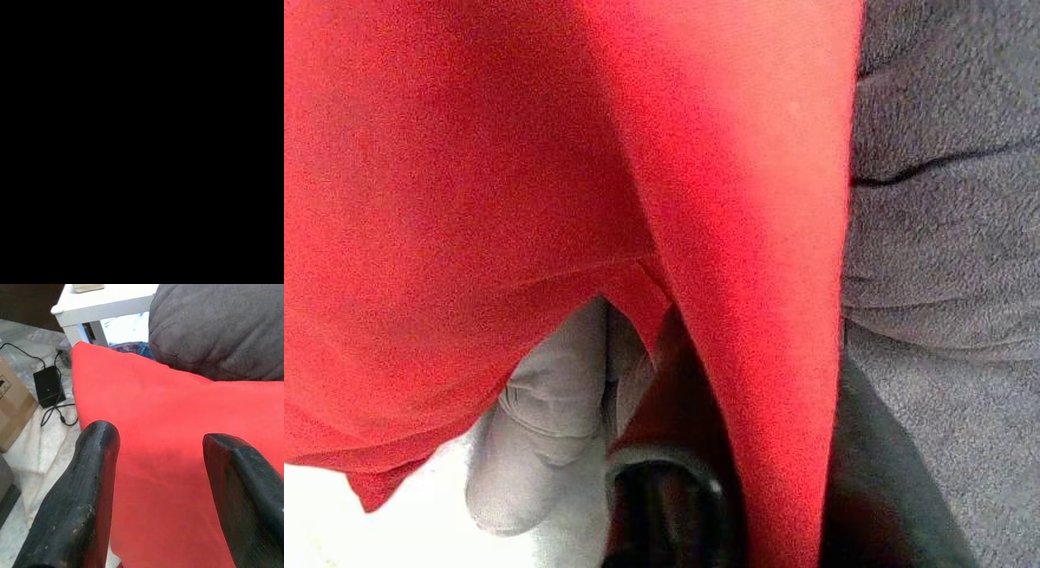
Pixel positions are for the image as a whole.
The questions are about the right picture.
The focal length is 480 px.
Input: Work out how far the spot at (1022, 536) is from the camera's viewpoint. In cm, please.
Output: 11.4 centimetres
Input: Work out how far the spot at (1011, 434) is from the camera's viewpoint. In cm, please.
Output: 11.7 centimetres
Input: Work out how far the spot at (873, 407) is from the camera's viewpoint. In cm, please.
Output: 6.6 centimetres
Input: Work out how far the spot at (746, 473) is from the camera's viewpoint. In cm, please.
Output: 5.7 centimetres
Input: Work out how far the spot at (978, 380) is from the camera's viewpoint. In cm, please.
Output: 11.5 centimetres
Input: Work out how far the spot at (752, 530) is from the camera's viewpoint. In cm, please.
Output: 5.6 centimetres
